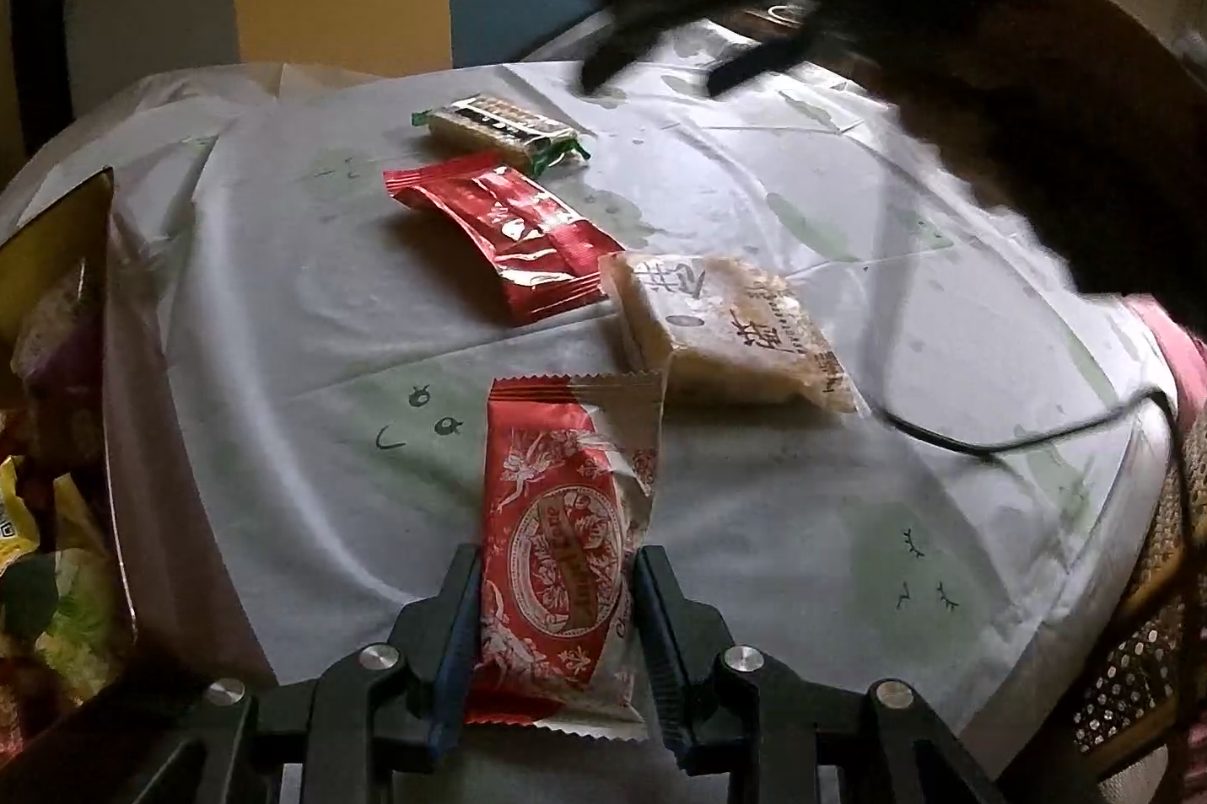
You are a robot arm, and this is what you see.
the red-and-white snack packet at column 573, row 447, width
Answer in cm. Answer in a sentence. The real-world width of the red-and-white snack packet at column 573, row 447 is close to 3.0 centimeters.
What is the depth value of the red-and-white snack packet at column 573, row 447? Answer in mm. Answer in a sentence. The distance from the camera to the red-and-white snack packet at column 573, row 447 is 108 millimeters.
